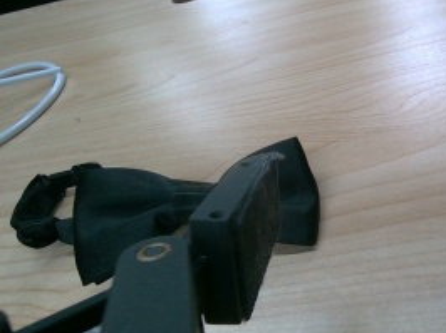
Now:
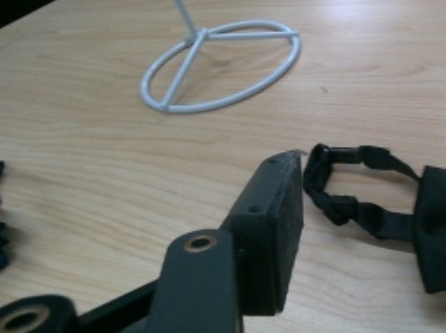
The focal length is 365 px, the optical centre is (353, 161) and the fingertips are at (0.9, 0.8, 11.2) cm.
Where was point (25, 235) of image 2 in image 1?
out of view
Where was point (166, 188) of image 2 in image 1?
out of view
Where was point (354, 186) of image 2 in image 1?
[68, 207]
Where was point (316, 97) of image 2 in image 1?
[67, 129]
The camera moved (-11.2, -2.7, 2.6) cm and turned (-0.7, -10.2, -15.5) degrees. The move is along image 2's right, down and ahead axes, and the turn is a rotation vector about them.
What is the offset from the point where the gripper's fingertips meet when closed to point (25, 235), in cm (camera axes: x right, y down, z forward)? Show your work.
Match in image 1: out of view, so can't triangulate
Depth by eye ≈ 20.6 cm
Right of the camera ≈ -18.7 cm
Down from the camera ≈ 4.2 cm
From the fingertips = (right, down, depth) − fingertips = (-18.7, 4.2, 20.6) − (0.9, 0.8, 11.2) = (-19.6, 3.4, 9.4) cm
Would closing now pinch that exact spot? no
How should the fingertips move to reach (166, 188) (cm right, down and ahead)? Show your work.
Match in image 1: out of view, so can't triangulate
Depth by eye ≈ 21.4 cm
Right of the camera = (x − centre x) × depth ÷ focal length = (166 − 353) × 21.4 ÷ 365 = -11.0 cm
Down from the camera = (y − centre y) × depth ÷ focal length = (188 − 161) × 21.4 ÷ 365 = 1.6 cm
From the fingertips = (right, down, depth) − fingertips = (-11.0, 1.6, 21.4) − (0.9, 0.8, 11.2) = (-11.9, 0.8, 10.2) cm
Would closing now pinch that exact spot? no
